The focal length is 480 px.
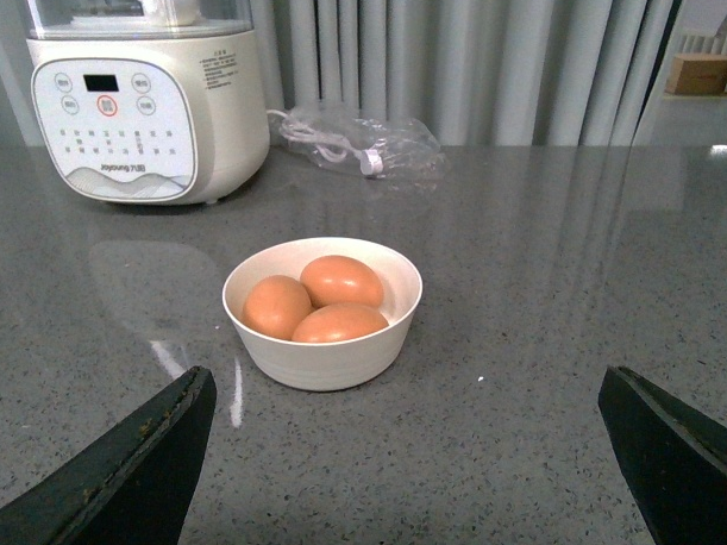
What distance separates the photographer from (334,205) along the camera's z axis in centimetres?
51.5

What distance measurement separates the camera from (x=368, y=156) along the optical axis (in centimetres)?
57.6

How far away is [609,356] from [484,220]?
0.211m

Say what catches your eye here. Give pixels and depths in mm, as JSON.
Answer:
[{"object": "round white bowl", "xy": [325, 345], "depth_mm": 236}]

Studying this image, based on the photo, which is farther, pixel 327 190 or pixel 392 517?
pixel 327 190

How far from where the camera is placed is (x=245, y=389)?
0.902ft

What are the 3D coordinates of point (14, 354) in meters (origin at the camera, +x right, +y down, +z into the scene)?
(-0.227, 0.053, 0.304)

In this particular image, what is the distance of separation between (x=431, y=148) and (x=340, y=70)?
0.186 meters

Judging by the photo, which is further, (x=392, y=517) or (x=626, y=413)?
(x=392, y=517)

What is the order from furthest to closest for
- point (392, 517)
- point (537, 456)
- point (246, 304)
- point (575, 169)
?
point (575, 169) → point (246, 304) → point (537, 456) → point (392, 517)

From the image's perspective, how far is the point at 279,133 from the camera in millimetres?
692

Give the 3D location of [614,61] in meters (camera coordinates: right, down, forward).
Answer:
(0.348, -0.293, 0.653)

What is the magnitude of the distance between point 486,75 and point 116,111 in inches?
19.54

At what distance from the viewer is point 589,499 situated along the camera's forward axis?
0.213 meters

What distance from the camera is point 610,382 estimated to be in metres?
0.097

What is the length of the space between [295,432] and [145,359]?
4.62 inches

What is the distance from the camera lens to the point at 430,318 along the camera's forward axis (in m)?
0.334

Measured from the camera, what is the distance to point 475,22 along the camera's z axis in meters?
0.627
